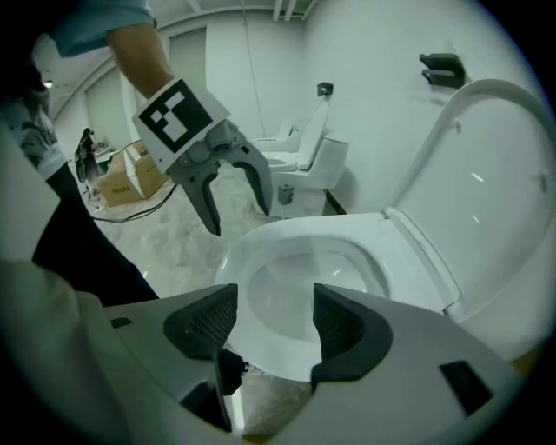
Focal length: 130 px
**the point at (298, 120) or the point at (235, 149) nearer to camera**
The point at (235, 149)

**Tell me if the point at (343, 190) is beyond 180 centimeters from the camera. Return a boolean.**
False

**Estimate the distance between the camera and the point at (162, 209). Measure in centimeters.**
102.4 centimeters

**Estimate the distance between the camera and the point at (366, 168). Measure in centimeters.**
72.2 centimeters

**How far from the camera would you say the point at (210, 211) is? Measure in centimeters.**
16.7 centimeters

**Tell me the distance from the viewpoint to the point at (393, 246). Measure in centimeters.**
25.5 centimeters

